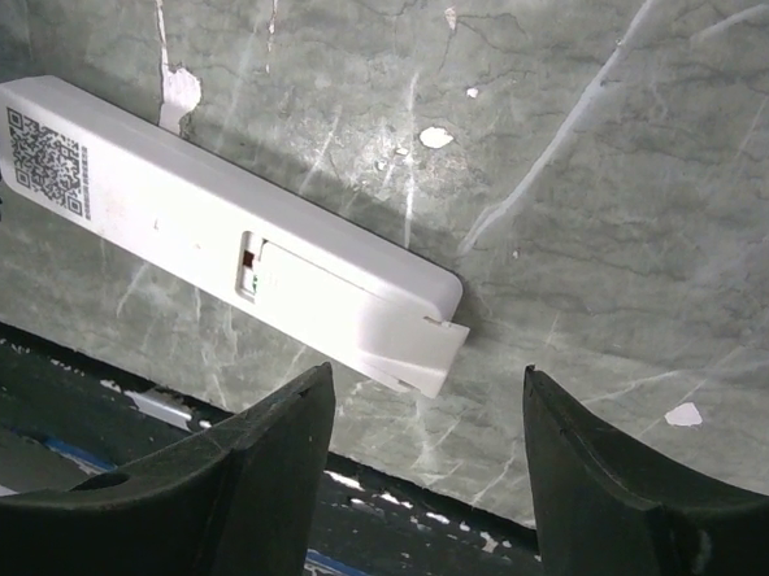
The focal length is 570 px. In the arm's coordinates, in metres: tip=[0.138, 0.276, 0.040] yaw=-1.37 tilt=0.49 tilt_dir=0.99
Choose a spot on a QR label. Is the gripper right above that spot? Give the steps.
QR label: at (50, 156)
Spot straight below the gripper: (444, 352)
Gap right in the image: about -0.120 m
Gap up in the image: about 0.048 m
Image right, in the arm's axes = (cos(yaw), sin(yaw)) = (cos(-1.37), sin(-1.37)) = (0.199, -0.980)
Image up, in the arm's axes = (-sin(yaw), cos(yaw)) = (0.980, 0.199)
Move = gap right * image right + gap up * image up = -0.120 * (0.199, -0.980) + 0.048 * (0.980, 0.199) = (0.023, 0.127) m
New position = tip + move = (0.138, 0.276) + (0.023, 0.127) = (0.161, 0.403) m
Distance to move = sqrt(0.023^2 + 0.127^2) = 0.129 m
Lined up (within 0.02 m)? 0.129 >= 0.02, so no
